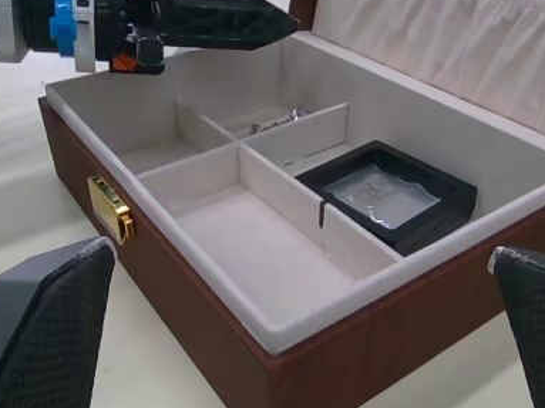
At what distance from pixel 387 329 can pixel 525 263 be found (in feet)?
0.327

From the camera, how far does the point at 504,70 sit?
278mm

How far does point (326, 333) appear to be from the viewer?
16.7cm

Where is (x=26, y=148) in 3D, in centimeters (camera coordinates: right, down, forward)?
(-16.1, -3.6, 35.9)

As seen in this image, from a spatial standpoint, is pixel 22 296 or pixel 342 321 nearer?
pixel 22 296

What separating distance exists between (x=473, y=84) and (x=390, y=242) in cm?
10.7

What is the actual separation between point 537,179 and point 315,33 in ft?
0.637

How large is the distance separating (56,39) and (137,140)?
3.30 inches

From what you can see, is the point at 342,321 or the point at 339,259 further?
the point at 339,259

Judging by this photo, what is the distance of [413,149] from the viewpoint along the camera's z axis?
30.4cm

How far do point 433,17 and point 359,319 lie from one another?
201mm

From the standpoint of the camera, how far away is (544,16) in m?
0.257

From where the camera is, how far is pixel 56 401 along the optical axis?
7.4cm

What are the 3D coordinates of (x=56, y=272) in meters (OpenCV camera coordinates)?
(-0.031, 0.010, 0.078)

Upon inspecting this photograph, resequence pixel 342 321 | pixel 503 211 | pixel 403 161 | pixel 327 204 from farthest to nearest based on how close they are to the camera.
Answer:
pixel 403 161 > pixel 327 204 > pixel 503 211 > pixel 342 321

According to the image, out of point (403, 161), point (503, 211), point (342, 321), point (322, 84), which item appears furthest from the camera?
point (322, 84)

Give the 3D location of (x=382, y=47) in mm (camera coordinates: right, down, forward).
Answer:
(66, -94, 338)

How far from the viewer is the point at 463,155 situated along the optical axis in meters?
0.278

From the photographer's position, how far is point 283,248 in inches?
10.51

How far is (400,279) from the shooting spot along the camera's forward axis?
0.182 meters

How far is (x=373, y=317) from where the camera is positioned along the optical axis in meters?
0.177
